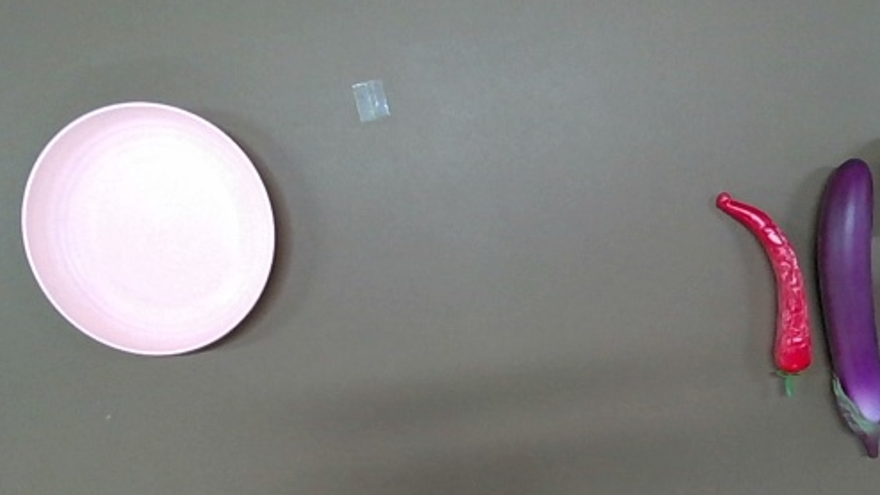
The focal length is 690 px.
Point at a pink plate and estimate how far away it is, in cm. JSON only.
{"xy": [145, 209], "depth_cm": 55.7}
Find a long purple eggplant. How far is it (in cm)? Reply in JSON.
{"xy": [847, 203], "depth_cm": 53.8}
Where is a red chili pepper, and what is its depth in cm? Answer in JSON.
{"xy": [795, 337], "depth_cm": 56.1}
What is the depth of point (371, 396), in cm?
58.7
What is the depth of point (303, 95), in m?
0.55
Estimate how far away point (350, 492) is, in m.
0.60
